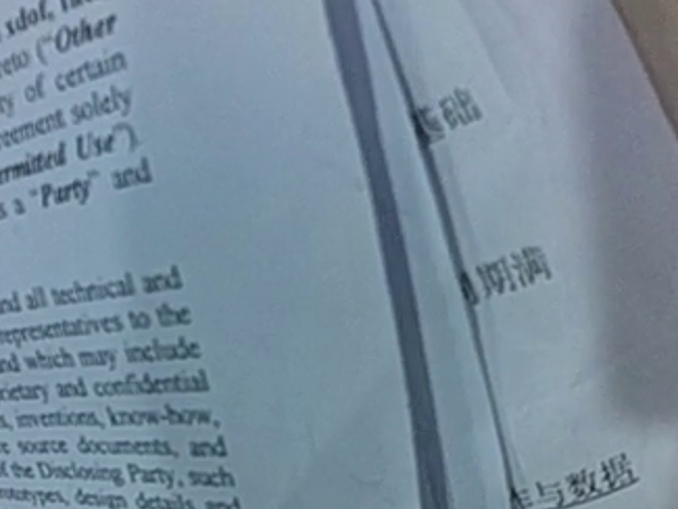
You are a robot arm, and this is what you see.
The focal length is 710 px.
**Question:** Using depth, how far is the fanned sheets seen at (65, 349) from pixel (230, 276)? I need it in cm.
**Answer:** Just about 2.8 cm.

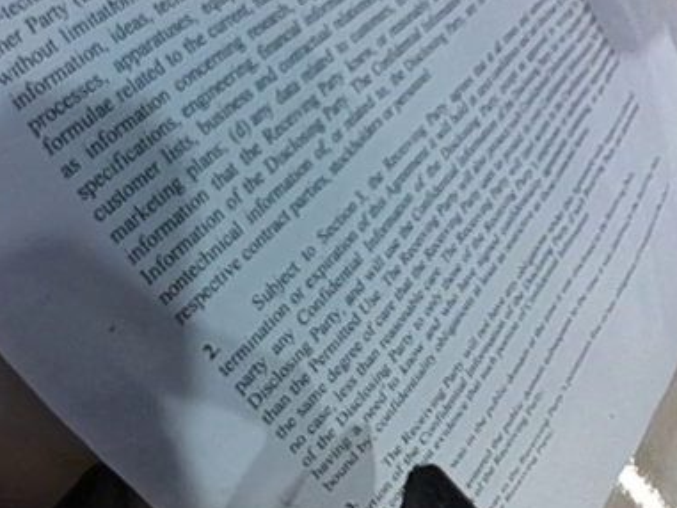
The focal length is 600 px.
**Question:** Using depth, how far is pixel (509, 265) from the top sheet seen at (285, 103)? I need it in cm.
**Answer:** Just about 7.4 cm.

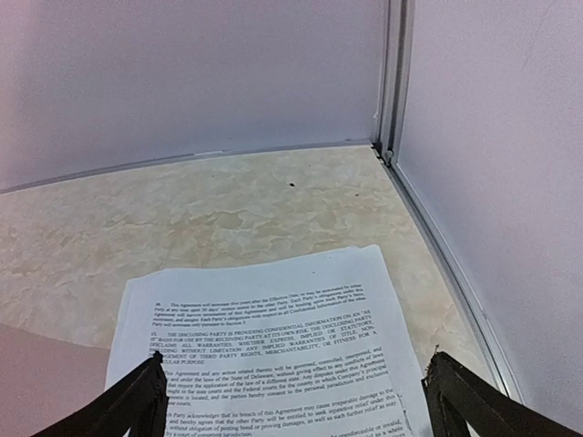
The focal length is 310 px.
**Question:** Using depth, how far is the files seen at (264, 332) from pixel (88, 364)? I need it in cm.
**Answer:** Just about 14.4 cm.

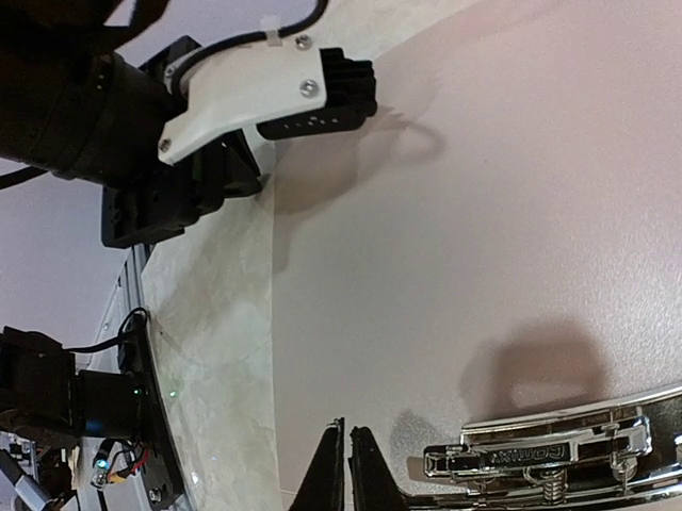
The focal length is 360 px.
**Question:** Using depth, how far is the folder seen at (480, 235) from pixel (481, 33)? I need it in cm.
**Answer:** Just about 10.8 cm.

